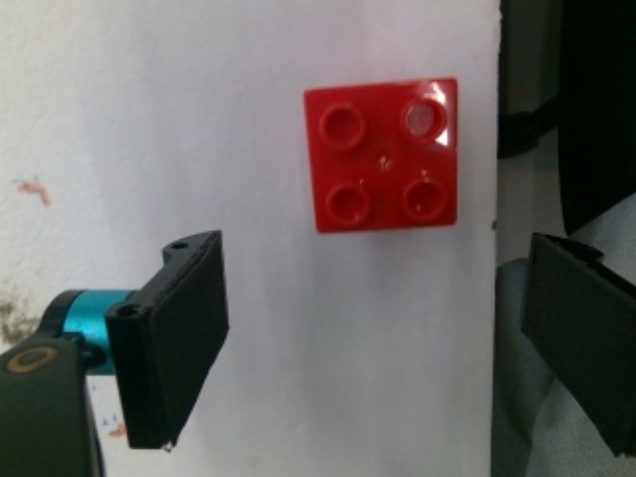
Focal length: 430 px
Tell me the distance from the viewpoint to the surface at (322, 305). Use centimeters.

around 14.8 cm

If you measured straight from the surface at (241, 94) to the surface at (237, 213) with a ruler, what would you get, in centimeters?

around 3.7 cm

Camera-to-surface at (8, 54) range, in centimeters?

around 13.6 cm

